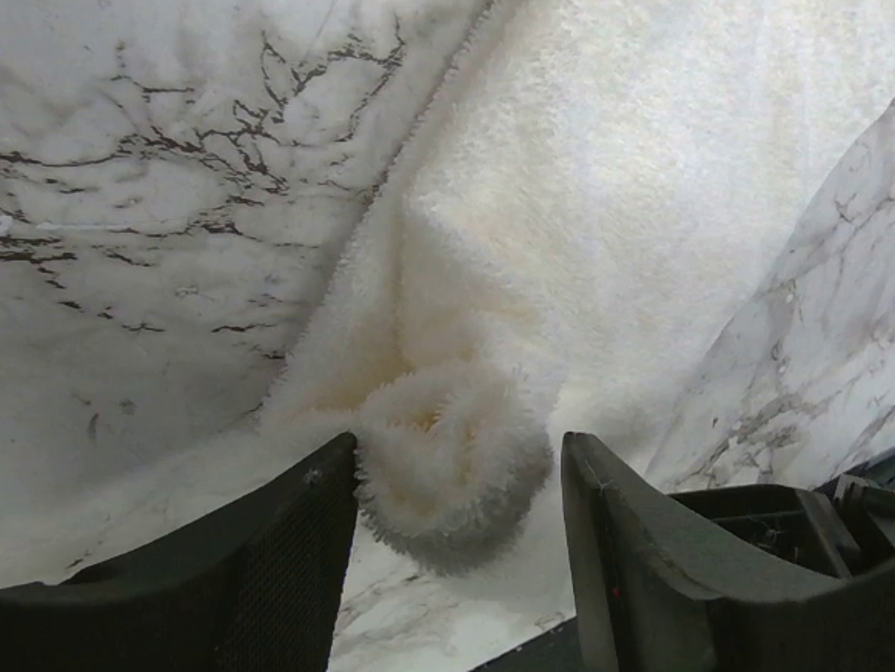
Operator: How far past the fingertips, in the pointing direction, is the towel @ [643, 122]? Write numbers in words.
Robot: seven centimetres
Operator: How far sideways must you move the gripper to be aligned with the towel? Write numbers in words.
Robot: right five centimetres
